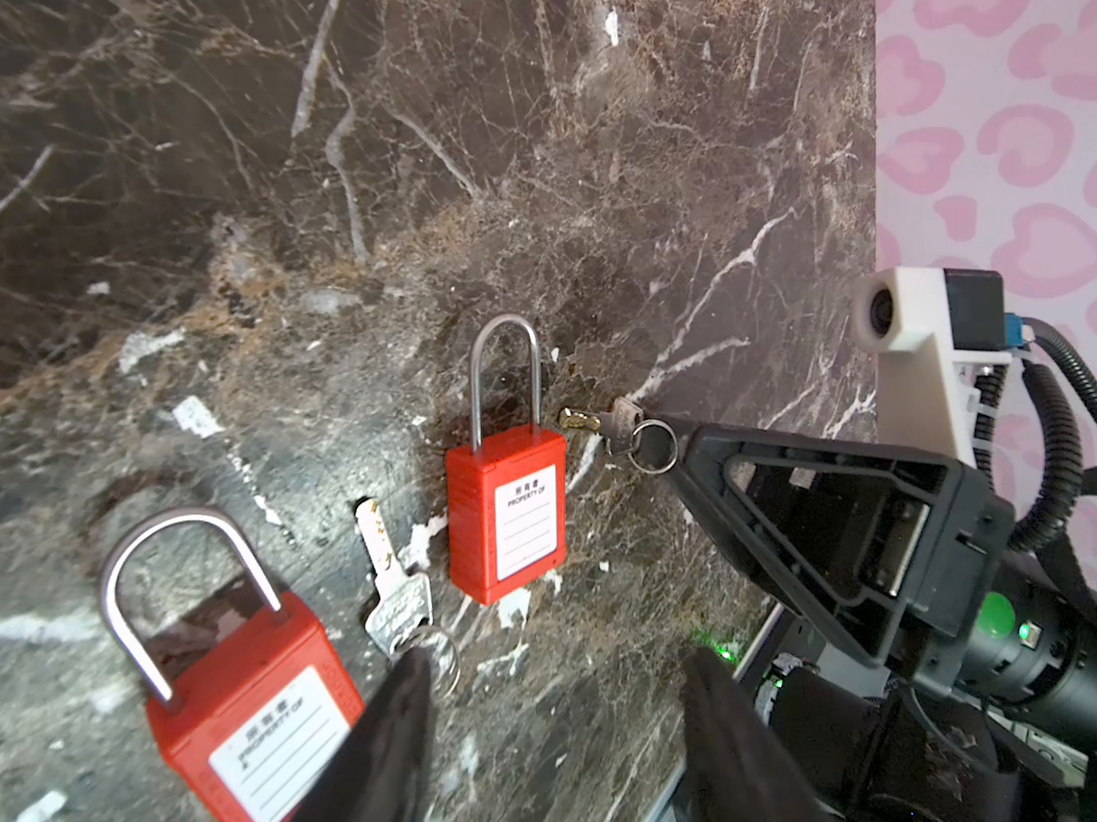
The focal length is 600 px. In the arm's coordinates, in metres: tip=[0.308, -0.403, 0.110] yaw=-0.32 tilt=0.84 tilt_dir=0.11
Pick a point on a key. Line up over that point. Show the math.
Key: pixel (397, 616)
Going straight down, the gripper lands at: (285, 501)
Error right in the picture: about 0.031 m
Error up in the picture: about -0.045 m
Picture right, in the arm's axes = (cos(yaw), sin(yaw)) = (cos(-0.32), sin(-0.32)) = (0.949, -0.315)
Picture up, in the arm's axes = (-sin(yaw), cos(yaw)) = (0.315, 0.949)
Move = error right * picture right + error up * picture up = 0.031 * (0.949, -0.315) + (-0.045) * (0.315, 0.949) = (0.015, -0.052) m
Goal = tip + move = (0.308, -0.403) + (0.015, -0.052) = (0.323, -0.455) m
Length of the move = sqrt(0.015^2 + (-0.052)^2) = 0.054 m
Lined up before the move (within 0.02 m)? 0.054 >= 0.02, so no
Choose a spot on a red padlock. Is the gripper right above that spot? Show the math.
Red padlock: pixel (255, 716)
Going straight down, the gripper lands at: (285, 501)
Error right in the picture: about -0.017 m
Error up in the picture: about -0.040 m
Picture right, in the arm's axes = (cos(yaw), sin(yaw)) = (cos(-0.32), sin(-0.32)) = (0.949, -0.315)
Picture up, in the arm's axes = (-sin(yaw), cos(yaw)) = (0.315, 0.949)
Move = error right * picture right + error up * picture up = -0.017 * (0.949, -0.315) + (-0.040) * (0.315, 0.949) = (-0.029, -0.033) m
Goal = tip + move = (0.308, -0.403) + (-0.029, -0.033) = (0.279, -0.436) m
Length of the move = sqrt((-0.029)^2 + (-0.033)^2) = 0.044 m
Lined up (within 0.02 m)? 0.044 >= 0.02, so no
